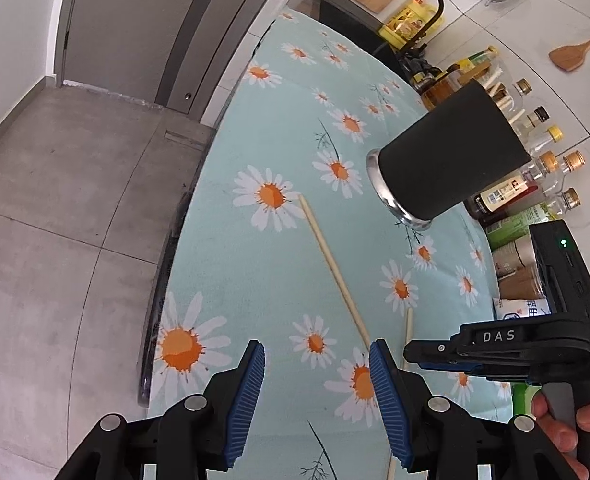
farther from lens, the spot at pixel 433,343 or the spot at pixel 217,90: the spot at pixel 217,90
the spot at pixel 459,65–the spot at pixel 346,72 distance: 0.447 meters
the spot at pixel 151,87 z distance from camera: 1.191 meters
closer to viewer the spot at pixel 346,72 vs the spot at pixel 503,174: the spot at pixel 503,174
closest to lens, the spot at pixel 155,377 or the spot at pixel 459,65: the spot at pixel 155,377
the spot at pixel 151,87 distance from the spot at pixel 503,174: 1.482 meters
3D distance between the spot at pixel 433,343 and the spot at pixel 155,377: 0.187 meters
